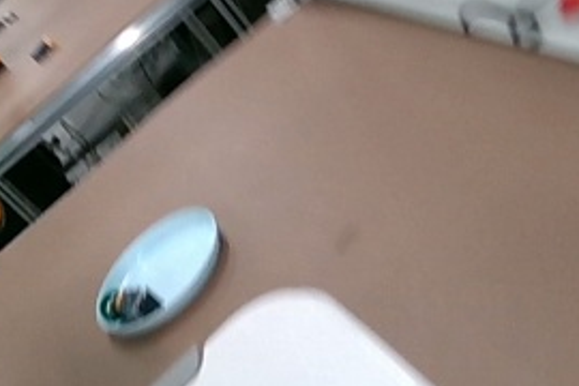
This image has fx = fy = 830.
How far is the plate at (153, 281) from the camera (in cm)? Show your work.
Real size ≈ 18.1 cm
Edges: (105, 330), (215, 219)
Size in the image = √((215 - 105)² + (330 - 219)²) = 156 px
Depth = focal length · real size / size in the image = 830 · 18.1 / 156 = 96.3 cm
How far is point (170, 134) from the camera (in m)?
1.337
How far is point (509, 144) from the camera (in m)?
0.778
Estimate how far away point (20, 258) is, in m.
1.338
